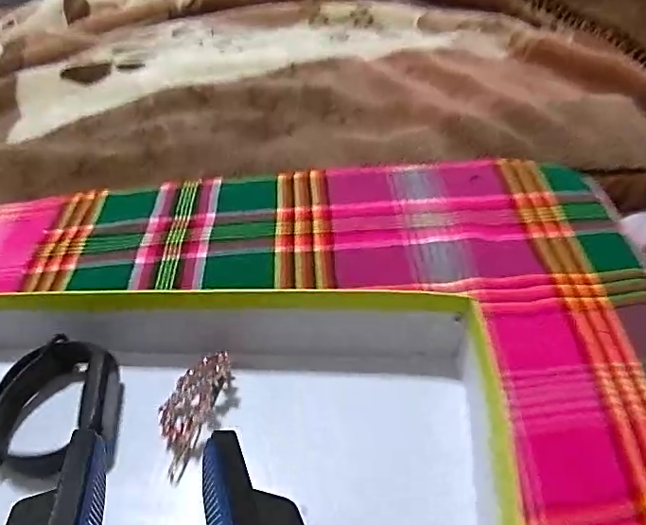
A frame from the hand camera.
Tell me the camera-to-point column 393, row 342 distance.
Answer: 24.0 cm
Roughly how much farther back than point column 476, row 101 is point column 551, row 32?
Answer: 16.6 cm
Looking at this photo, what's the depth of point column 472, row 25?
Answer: 80.2 cm
